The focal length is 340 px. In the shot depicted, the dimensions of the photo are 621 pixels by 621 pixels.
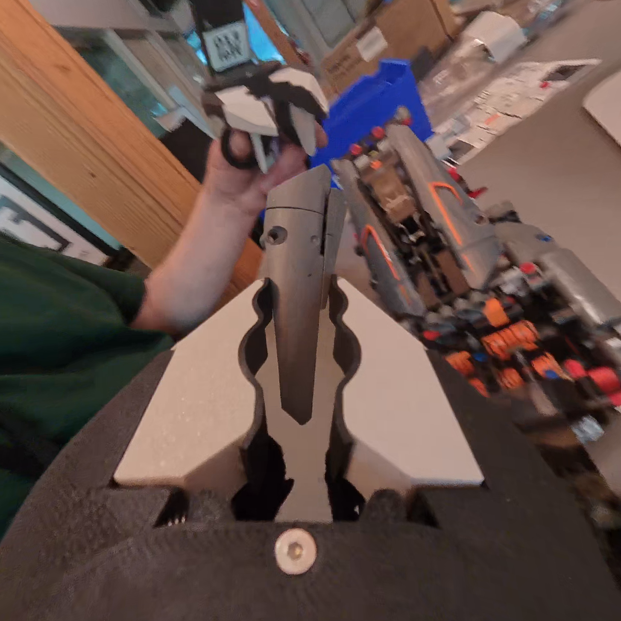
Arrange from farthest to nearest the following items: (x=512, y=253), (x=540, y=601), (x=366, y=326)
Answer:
(x=512, y=253), (x=366, y=326), (x=540, y=601)

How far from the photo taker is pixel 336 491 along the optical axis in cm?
22.1

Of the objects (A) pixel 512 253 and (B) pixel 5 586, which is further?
(A) pixel 512 253

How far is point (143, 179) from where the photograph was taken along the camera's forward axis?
69.3 cm

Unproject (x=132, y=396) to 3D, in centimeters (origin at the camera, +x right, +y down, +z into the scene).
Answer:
(-4.1, 2.0, 7.8)

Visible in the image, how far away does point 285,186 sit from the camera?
0.144 metres

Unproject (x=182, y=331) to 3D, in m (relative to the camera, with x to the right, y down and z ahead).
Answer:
(-0.190, 0.030, 0.500)

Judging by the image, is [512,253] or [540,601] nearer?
[540,601]

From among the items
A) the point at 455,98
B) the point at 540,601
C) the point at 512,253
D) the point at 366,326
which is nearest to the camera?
the point at 540,601

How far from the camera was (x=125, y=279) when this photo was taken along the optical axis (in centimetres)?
45.6

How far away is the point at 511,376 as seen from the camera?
17.1 centimetres

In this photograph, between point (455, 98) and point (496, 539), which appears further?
point (455, 98)

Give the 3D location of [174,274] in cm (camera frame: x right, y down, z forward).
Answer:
(-18.4, -4.8, 45.5)

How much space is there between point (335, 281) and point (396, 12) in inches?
36.91

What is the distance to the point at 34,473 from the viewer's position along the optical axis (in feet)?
0.853

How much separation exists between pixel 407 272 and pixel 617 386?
105 millimetres

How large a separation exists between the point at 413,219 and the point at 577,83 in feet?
1.028

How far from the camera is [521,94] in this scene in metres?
0.422

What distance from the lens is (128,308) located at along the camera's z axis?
0.452 metres

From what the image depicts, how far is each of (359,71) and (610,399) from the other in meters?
0.991

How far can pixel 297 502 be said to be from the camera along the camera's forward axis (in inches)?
9.25

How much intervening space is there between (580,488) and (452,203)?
141 millimetres

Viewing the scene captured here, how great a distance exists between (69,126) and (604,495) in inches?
33.43
